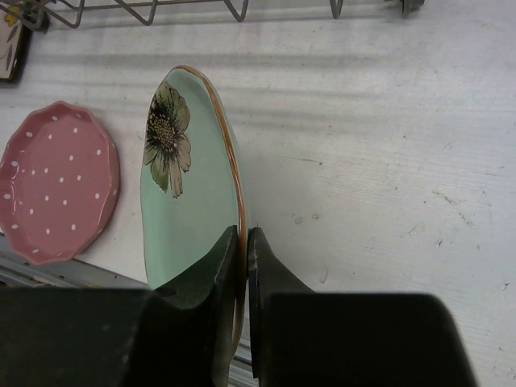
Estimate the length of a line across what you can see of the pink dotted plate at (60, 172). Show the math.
True size ~ 19.1 cm
Edge pixels: (59, 101), (59, 260)
Size in pixels = 260 - 101 = 159 px
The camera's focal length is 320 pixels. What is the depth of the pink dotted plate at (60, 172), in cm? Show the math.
Distance = focal length * true size / size in pixels = 320 * 19.1 / 159 = 38.4 cm
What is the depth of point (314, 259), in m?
0.28
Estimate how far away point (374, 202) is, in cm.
26.7
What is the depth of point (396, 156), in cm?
26.4
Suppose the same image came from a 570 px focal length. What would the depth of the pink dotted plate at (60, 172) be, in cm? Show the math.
Distance = focal length * true size / size in pixels = 570 * 19.1 / 159 = 68.5 cm
